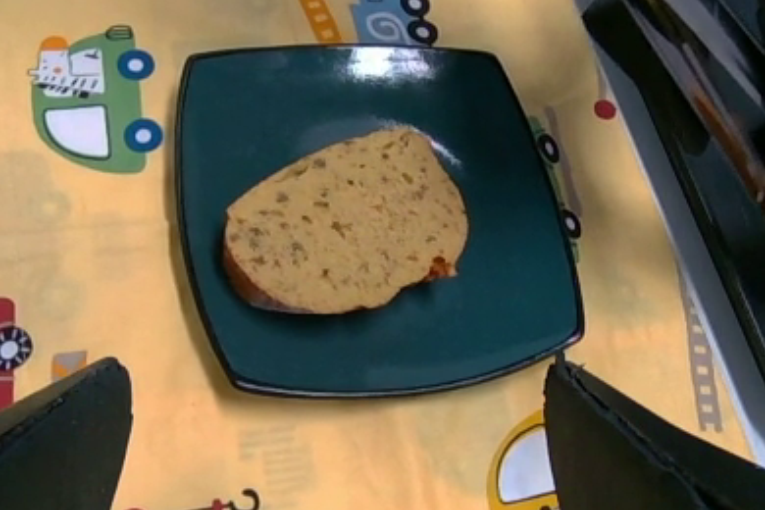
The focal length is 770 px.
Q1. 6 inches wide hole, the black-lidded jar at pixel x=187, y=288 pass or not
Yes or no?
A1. not in the image

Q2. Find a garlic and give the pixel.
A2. garlic not found

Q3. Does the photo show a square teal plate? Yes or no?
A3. yes

